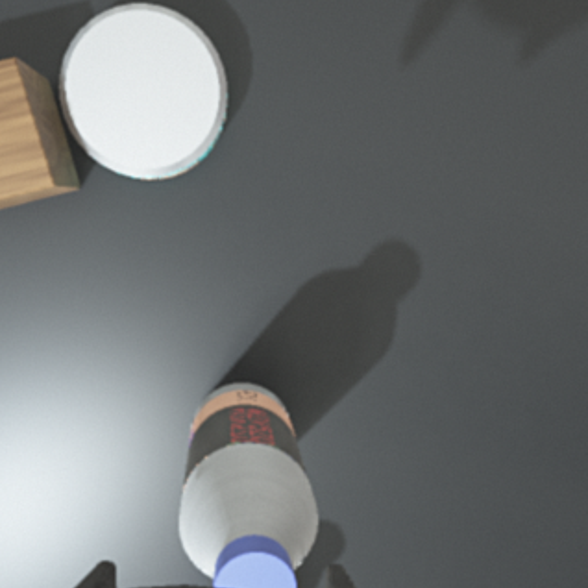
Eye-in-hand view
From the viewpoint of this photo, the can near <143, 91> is 33.2 cm away.
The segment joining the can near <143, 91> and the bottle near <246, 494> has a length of 20.5 cm.
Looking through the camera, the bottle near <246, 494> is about 26.3 cm away.
